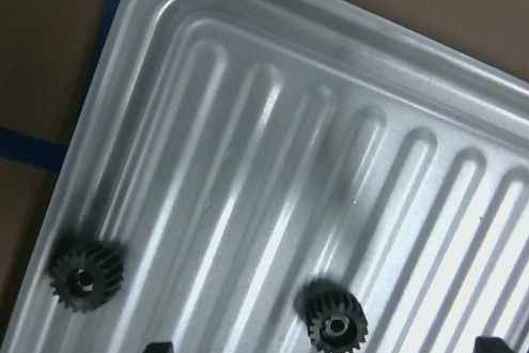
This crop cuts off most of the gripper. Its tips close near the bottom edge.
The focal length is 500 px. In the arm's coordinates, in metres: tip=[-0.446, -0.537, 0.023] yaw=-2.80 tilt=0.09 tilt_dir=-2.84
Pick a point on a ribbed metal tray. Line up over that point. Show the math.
Ribbed metal tray: pixel (274, 139)
Going straight down, the gripper lands at: (314, 331)
Gap right in the image ≈ -0.012 m
Gap up in the image ≈ 0.067 m
Image right, in the arm's axes = (cos(yaw), sin(yaw)) = (cos(-2.80), sin(-2.80)) = (-0.942, -0.335)
Image up, in the arm's axes = (-sin(yaw), cos(yaw)) = (0.335, -0.942)
Move = gap right × image right + gap up × image up = -0.012 × (-0.942, -0.335) + 0.067 × (0.335, -0.942) = (0.034, -0.059) m
Target = tip + move = (-0.446, -0.537) + (0.034, -0.059) = (-0.412, -0.596) m
Distance to move = √(0.034² + (-0.059)²) = 0.068 m
Lined up before the move (within 0.02 m)? 0.068 ≥ 0.02, so no
